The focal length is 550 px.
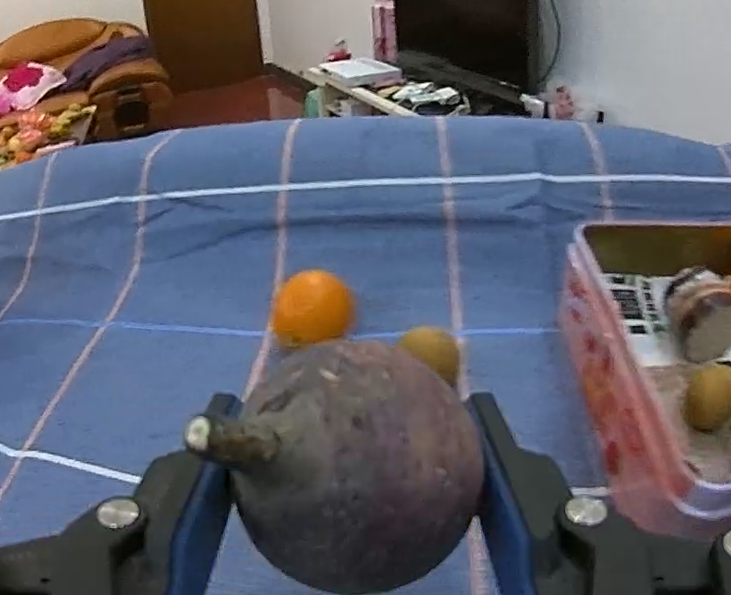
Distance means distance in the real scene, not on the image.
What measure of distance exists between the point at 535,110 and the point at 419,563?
56.68 inches

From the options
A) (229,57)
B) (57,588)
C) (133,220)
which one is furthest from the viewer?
(229,57)

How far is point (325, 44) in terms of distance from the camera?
10.123ft

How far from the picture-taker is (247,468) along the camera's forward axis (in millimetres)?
81

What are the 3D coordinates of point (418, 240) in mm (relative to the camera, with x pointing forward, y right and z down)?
(286, 28, -30)

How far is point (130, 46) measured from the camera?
3.016 m

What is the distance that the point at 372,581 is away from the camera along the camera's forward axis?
0.081m

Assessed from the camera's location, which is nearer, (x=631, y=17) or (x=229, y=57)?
(x=631, y=17)

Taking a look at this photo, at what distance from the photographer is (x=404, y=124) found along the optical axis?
1.024ft

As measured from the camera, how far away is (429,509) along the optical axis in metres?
0.081

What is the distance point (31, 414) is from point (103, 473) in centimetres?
5.8

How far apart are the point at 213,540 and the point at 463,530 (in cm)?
4.2

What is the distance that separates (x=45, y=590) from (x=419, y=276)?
23.9 cm

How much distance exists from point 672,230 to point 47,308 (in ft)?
1.135

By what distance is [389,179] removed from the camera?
0.296m

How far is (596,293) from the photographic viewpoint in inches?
7.98

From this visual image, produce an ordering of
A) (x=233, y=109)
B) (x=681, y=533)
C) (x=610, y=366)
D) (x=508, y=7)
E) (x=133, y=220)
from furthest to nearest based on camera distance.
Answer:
1. (x=233, y=109)
2. (x=508, y=7)
3. (x=133, y=220)
4. (x=610, y=366)
5. (x=681, y=533)

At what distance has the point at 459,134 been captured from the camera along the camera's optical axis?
0.996 feet

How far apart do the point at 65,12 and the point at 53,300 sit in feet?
13.584

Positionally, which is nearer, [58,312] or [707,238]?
[707,238]

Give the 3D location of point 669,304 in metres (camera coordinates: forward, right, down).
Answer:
(0.226, 0.141, 0.005)

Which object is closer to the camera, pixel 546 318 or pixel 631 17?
pixel 546 318

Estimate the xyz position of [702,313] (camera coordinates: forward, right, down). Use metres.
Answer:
(0.206, 0.147, 0.009)
